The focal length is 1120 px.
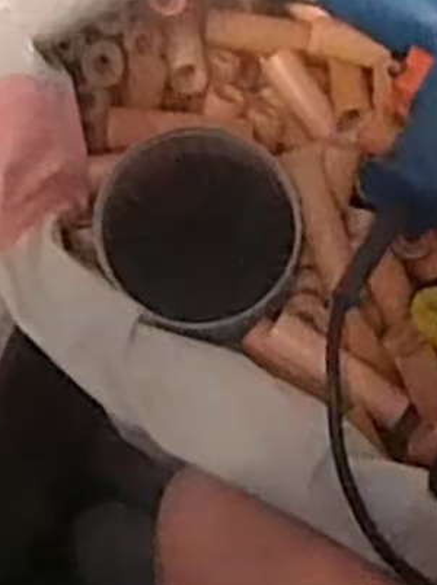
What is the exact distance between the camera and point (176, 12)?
0.640m

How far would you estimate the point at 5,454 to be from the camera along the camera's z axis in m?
0.883

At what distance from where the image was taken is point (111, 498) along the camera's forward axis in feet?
2.968

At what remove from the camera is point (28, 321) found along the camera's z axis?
1.825 feet

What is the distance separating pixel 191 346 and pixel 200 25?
214 mm

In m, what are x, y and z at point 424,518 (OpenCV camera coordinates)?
(0.097, 0.106, 0.516)

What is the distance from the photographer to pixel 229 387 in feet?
1.764

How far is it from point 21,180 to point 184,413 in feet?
0.451

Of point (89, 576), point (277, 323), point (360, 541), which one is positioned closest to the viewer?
point (360, 541)

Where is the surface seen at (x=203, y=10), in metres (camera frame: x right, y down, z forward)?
(-0.007, -0.156, 0.667)

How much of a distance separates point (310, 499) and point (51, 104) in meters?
0.229

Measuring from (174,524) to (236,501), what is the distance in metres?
0.041

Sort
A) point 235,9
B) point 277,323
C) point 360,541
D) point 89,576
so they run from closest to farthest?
point 360,541
point 277,323
point 235,9
point 89,576

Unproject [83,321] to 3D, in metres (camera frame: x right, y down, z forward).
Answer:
(-0.065, 0.015, 0.559)

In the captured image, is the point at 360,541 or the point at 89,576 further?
the point at 89,576

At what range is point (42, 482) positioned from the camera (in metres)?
0.892

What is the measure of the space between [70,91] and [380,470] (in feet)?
0.799

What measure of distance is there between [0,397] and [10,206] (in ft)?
1.149

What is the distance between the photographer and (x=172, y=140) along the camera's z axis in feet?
1.983

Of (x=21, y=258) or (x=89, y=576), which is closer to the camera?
(x=21, y=258)

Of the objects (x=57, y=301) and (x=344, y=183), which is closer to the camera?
(x=57, y=301)

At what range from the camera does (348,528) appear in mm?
523

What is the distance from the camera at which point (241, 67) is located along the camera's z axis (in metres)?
0.673
